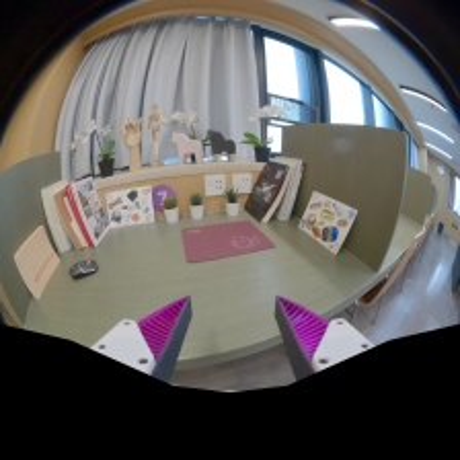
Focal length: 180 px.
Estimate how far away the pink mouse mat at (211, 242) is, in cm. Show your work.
Actual size ≈ 25.8 cm
Endpoints: (183, 246), (262, 235)
Size in pixels = √((262 − 183)² + (246 − 235)²) = 80 px
Distance = focal length × actual size / size in pixels = 180 × 25.8 / 80 = 58.0 cm
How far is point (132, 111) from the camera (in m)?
0.733
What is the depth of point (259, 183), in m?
0.758
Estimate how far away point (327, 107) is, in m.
1.142
